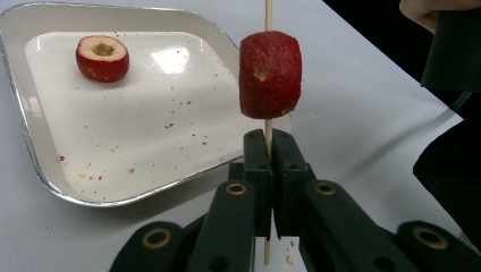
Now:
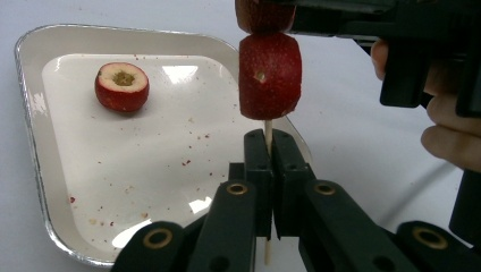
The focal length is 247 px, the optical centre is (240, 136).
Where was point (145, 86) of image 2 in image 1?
[125, 56]
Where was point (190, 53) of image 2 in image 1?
[170, 29]
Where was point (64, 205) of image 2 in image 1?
[54, 163]
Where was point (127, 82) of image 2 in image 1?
[107, 53]
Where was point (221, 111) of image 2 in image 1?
[203, 80]
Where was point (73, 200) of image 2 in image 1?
[62, 158]
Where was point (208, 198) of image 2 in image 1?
[192, 157]
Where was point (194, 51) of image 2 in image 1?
[174, 27]
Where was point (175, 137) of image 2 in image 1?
[157, 104]
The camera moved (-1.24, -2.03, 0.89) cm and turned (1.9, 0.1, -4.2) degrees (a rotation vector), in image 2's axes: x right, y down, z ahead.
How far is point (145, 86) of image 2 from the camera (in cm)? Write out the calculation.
Same point in image 1: (125, 56)
Lens distortion: small
Without the rotation = (125, 56) rotated by (-1.9, -0.1, 4.2) degrees = (132, 57)
Parallax in y = 57 - 86 = -29 px
Pixels from centre = 57 - 136 = -79 px
Depth = (focal length * move down - pixels from centre * move ahead) / parallax = (247 * (-2.03) - (-79) * 0.89) / (-29) = (-501.41 - (-70.31)) / (-29) = -431.1 / (-29) = 14.9 cm
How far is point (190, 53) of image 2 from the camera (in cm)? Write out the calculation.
Same point in image 1: (170, 29)
Lens distortion: small
Without the rotation = (170, 29) rotated by (-1.9, -0.1, 4.2) degrees = (178, 34)
Parallax in y = 34 - 53 = -19 px
Pixels from centre = 34 - 136 = -102 px
Depth = (focal length * move down - pixels from centre * move ahead) / parallax = (247 * (-2.03) - (-102) * 0.89) / (-19) = (-501.41 - (-90.78)) / (-19) = -410.63 / (-19) = 21.6 cm
